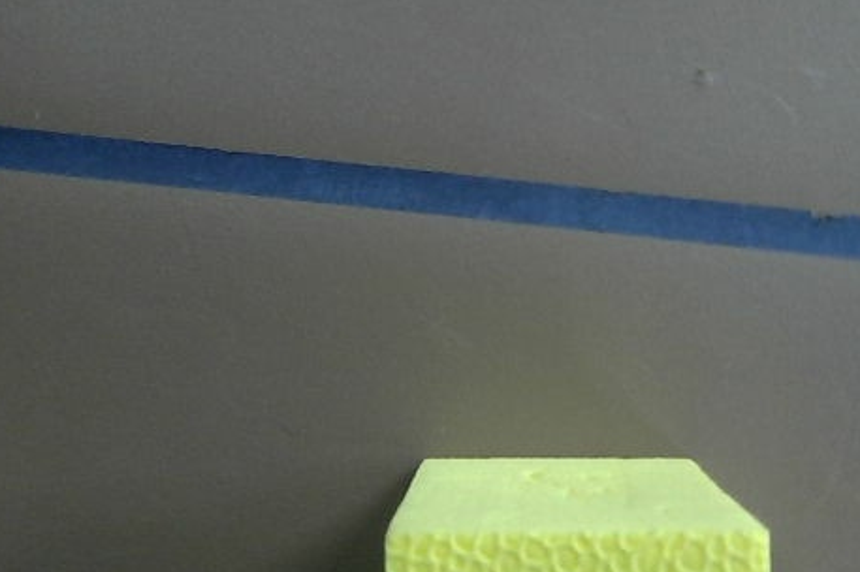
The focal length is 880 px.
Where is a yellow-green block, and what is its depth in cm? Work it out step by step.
Position in the image: (527, 565)
Endpoints: (386, 564), (768, 564)
Size in the image = 768 - 386 = 382 px
Physical size ≈ 5.9 cm
Distance from the camera = focal length · physical size / size in the image = 880 · 5.9 / 382 = 13.6 cm
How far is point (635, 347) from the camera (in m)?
0.20
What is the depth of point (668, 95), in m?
0.20
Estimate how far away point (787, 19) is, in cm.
20.0
